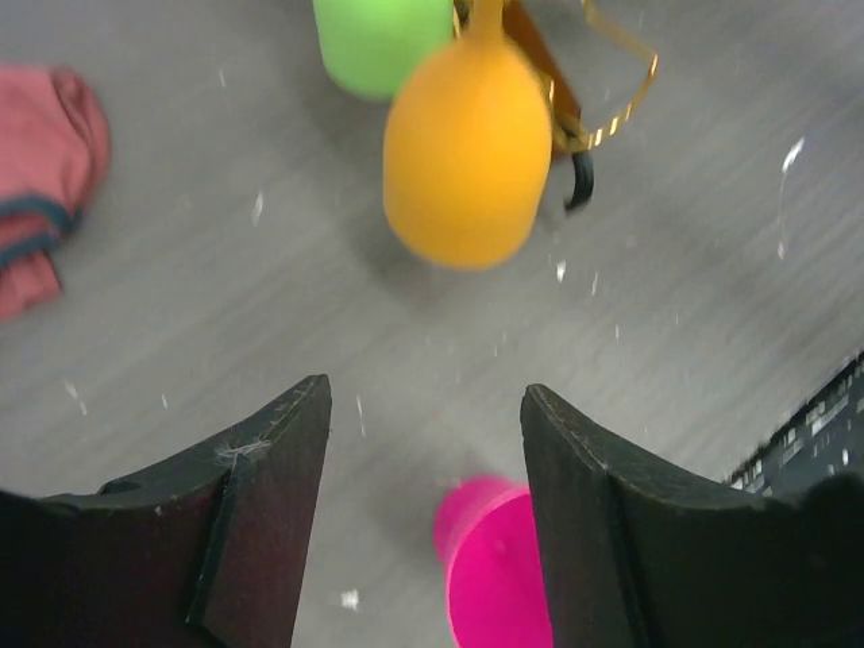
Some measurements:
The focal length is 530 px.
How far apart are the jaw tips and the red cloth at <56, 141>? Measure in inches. 15.7
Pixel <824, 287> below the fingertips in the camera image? no
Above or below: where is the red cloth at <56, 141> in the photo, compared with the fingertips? above
